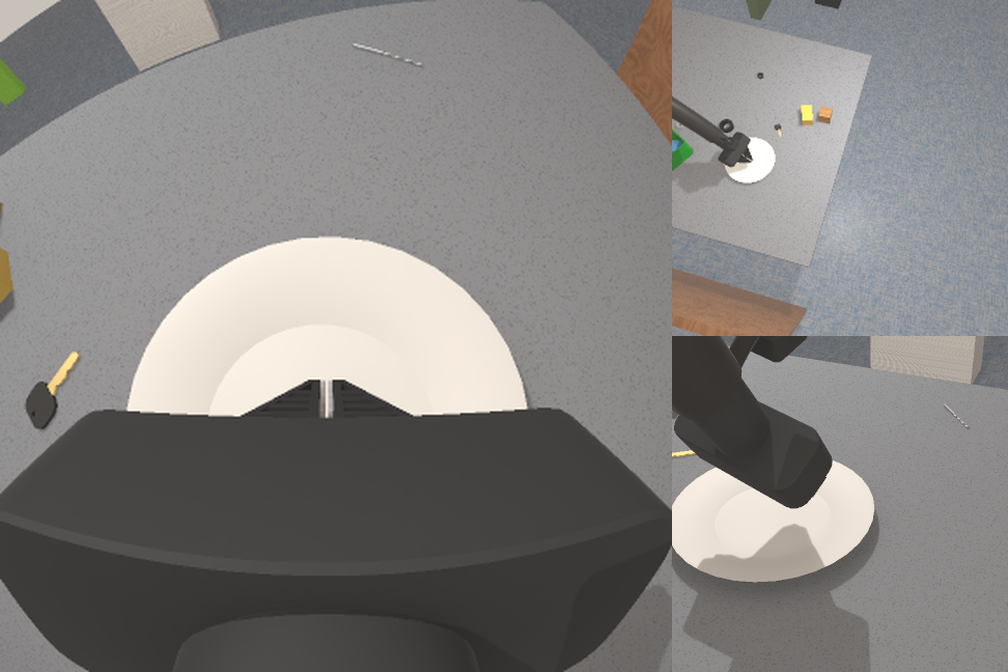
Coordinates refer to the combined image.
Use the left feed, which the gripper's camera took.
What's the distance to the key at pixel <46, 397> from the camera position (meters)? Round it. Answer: About 0.20 meters.
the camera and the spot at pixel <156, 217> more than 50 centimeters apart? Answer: no
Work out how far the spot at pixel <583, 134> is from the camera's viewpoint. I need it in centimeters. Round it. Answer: The spot at pixel <583, 134> sits about 21 centimeters away.
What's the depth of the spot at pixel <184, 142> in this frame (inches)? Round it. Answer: That's 9 inches.
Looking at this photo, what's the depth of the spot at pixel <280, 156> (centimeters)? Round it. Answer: Roughly 22 centimeters.
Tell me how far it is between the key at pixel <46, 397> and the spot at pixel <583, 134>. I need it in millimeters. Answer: 409 millimeters
